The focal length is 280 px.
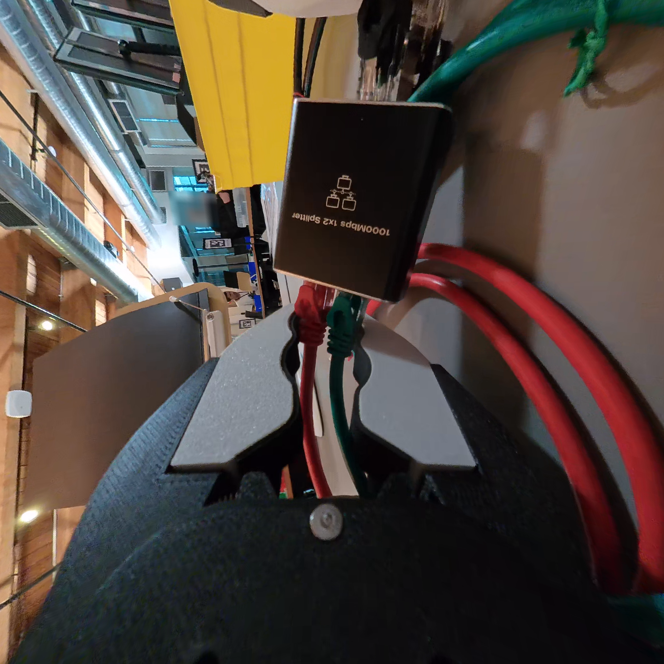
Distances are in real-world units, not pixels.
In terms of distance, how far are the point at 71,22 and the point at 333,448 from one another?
24.896ft

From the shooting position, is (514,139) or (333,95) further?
(333,95)

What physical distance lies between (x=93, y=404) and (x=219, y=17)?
0.550 m

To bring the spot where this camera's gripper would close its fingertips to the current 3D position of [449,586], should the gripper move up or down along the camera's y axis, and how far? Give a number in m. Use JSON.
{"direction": "down", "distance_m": 0.048}

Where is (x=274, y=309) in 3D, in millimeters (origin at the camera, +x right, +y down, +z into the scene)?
(-996, -388, 4849)

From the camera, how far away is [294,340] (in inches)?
4.11

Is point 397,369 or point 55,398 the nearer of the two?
point 397,369

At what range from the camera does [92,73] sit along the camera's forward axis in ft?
2.699

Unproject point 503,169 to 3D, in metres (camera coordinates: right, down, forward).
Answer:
(0.050, -0.048, 0.081)

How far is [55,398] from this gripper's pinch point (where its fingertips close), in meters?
0.644

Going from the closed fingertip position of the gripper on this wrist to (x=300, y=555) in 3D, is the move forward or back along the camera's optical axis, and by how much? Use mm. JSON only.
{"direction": "back", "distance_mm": 98}

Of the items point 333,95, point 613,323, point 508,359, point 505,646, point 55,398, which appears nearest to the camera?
point 505,646

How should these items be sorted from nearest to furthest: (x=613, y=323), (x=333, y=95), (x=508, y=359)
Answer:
(x=613, y=323)
(x=508, y=359)
(x=333, y=95)

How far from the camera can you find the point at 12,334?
277.6 cm

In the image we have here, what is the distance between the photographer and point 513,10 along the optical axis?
66 mm

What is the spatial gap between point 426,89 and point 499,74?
2.1 cm

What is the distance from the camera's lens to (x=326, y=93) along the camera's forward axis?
20.9 centimetres

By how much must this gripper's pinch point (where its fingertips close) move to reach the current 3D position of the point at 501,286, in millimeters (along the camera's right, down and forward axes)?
(50, -4, -65)

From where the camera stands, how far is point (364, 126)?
8.5cm

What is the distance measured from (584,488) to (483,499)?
33 mm

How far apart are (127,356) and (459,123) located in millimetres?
546

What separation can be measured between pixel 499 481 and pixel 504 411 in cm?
4.1

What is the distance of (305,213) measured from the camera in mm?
100

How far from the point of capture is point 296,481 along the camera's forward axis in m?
1.704

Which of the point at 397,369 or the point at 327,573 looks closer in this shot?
the point at 327,573

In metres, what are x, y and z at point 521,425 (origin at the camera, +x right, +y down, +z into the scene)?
(0.060, 0.030, 0.088)

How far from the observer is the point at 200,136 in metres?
2.208
